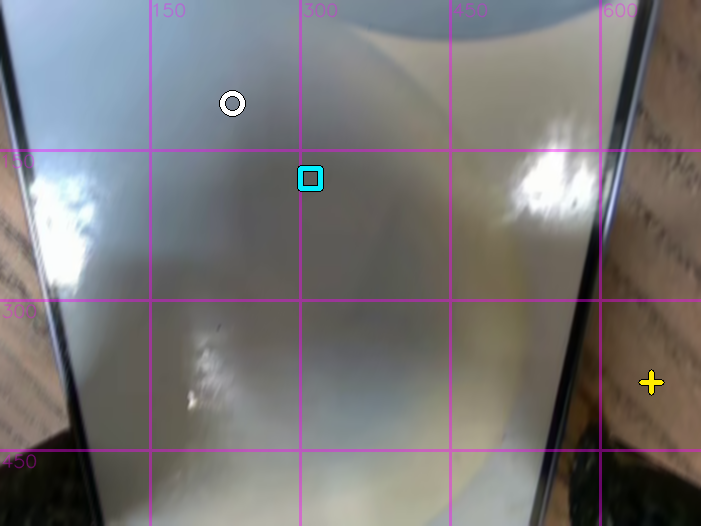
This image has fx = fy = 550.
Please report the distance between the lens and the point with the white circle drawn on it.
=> 0.071 m
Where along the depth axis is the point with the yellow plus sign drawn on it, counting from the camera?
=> 0.091 m
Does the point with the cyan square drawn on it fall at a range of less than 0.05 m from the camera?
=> no
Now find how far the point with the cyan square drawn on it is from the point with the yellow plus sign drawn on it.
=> 0.066 m
